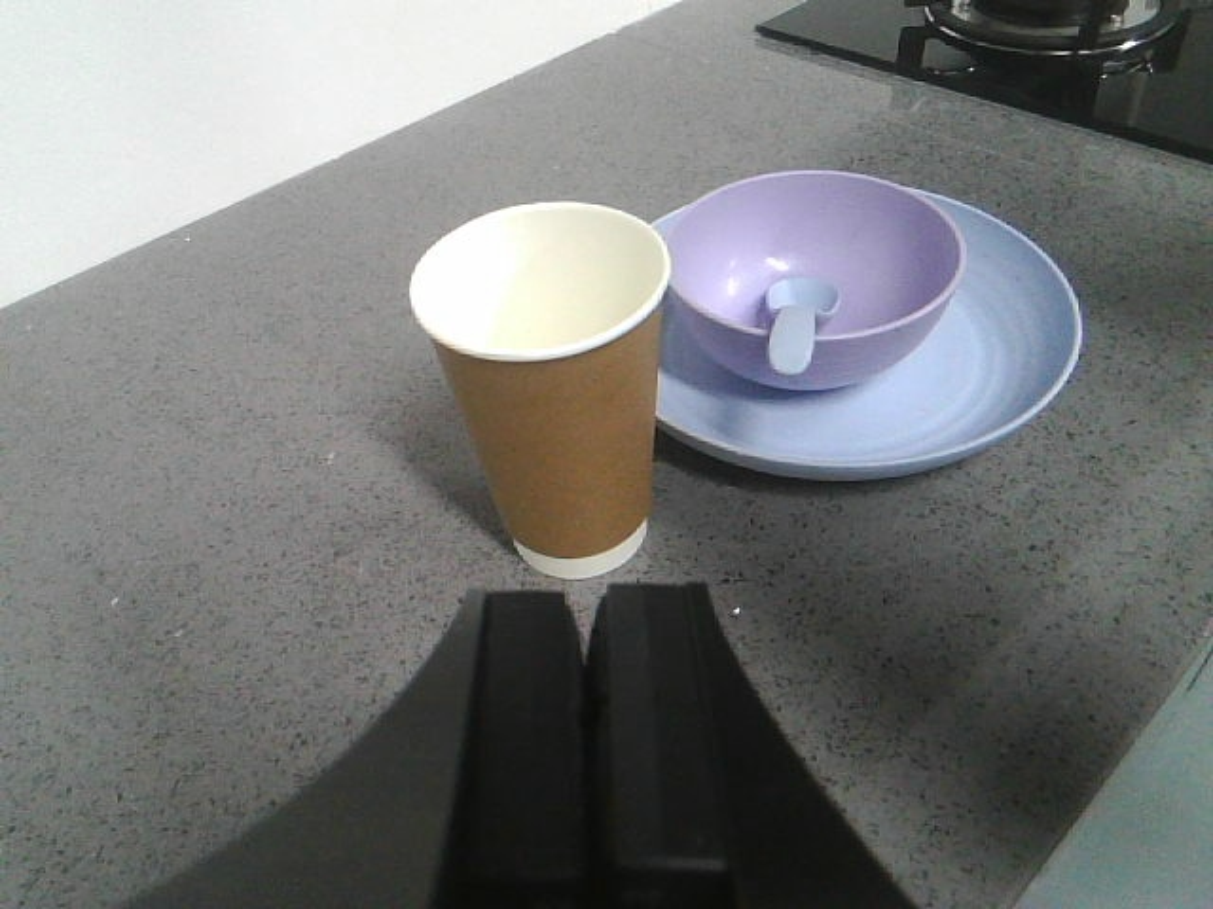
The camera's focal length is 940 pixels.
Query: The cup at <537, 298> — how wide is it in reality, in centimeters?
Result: The cup at <537, 298>: about 7.4 centimeters.
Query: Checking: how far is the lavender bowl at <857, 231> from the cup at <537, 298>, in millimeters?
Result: Best guess: 200 millimeters.
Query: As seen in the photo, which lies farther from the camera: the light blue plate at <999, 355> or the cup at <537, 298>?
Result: The light blue plate lies farther out.
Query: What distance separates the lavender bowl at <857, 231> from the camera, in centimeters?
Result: Estimated at 47.7 centimeters.
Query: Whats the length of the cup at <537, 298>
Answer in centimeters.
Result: Looks like 14.0 centimeters.
